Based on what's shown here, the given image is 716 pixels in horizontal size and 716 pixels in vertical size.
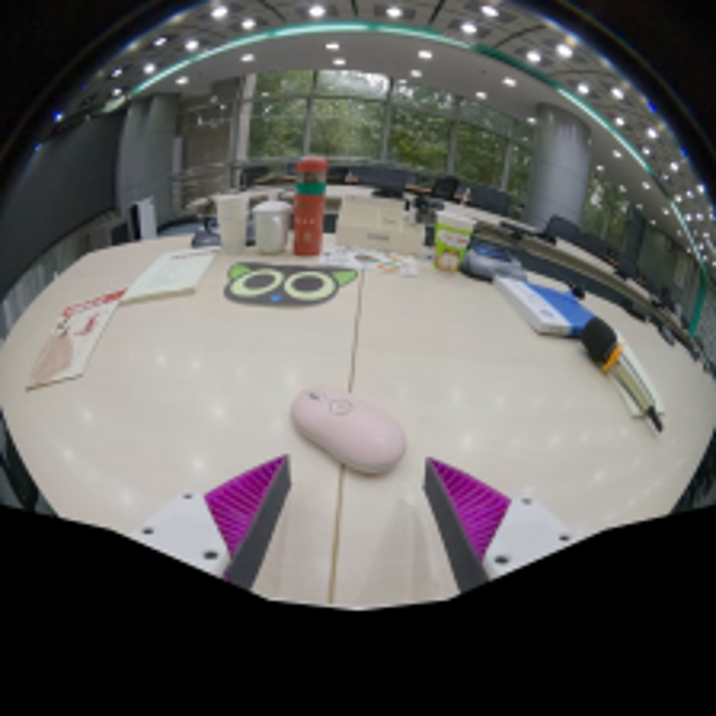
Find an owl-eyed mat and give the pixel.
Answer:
[289,286]

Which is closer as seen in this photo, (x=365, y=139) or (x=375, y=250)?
(x=375, y=250)

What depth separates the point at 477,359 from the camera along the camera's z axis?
350mm

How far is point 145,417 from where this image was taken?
0.218 meters

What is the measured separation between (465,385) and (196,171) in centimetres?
572.4

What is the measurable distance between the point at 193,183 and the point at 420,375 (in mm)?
5698

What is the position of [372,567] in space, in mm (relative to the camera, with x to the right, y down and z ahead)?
(10, 145, 152)

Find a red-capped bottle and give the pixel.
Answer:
(311, 212)

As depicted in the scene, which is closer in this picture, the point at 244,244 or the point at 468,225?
the point at 468,225

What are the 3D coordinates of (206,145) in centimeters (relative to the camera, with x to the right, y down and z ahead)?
(-277.4, -385.3, 331.9)

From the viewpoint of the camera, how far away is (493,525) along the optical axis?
8.4 centimetres

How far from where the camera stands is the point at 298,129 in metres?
3.518

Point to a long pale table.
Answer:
[193,401]

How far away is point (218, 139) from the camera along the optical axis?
3289mm

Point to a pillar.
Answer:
(567,167)

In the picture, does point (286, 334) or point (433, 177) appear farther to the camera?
point (433, 177)

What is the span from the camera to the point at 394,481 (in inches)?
8.29

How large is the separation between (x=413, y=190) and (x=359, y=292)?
3.322 meters

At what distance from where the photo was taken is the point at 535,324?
0.434m

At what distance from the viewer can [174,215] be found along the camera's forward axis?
152.08 inches

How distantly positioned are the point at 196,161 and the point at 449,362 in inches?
225.35
